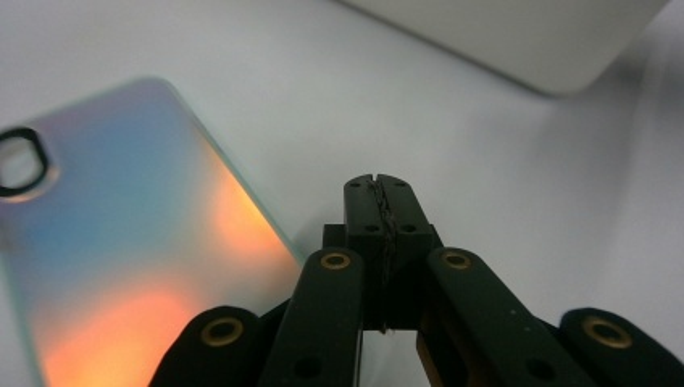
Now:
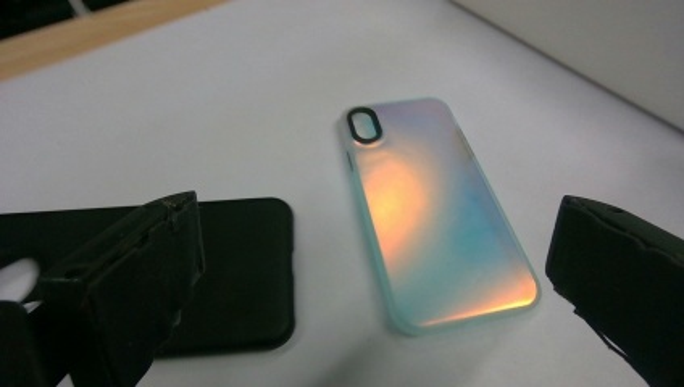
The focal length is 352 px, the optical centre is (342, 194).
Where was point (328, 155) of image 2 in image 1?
out of view
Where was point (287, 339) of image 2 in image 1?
out of view
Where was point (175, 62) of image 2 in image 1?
out of view
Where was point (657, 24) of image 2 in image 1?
out of view
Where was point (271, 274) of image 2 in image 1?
out of view
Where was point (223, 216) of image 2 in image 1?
out of view
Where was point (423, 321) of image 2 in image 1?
out of view
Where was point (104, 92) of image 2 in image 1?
out of view
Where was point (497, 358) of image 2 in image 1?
out of view
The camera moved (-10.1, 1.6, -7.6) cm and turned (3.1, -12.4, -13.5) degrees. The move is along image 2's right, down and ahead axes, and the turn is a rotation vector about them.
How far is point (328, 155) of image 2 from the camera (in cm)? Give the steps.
In image 1: out of view, so can't triangulate
Estimated depth ≈ 22.0 cm
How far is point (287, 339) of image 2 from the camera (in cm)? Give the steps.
In image 1: out of view, so can't triangulate
Estimated depth ≈ 15.6 cm
